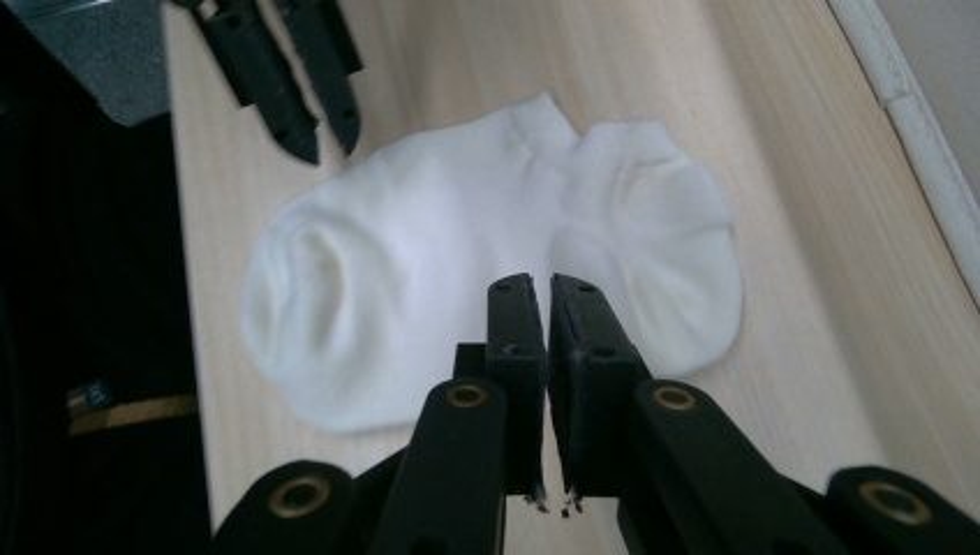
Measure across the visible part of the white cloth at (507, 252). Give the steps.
Real span ≈ 15.2 cm
Endpoints: (244, 298), (729, 215)
Apparent span = √((729 − 244)² + (298 − 215)²) = 492 px
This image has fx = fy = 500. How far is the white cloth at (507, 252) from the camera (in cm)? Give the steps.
Distance from the camera = focal length × real span / apparent span = 500 × 15.2 / 492 = 15.4 cm
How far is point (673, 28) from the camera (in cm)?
16.8
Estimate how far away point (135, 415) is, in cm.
25.5
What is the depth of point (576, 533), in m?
0.13
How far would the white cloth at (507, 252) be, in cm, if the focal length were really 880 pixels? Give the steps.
Distance from the camera = focal length × real span / apparent span = 880 × 15.2 / 492 = 27.2 cm
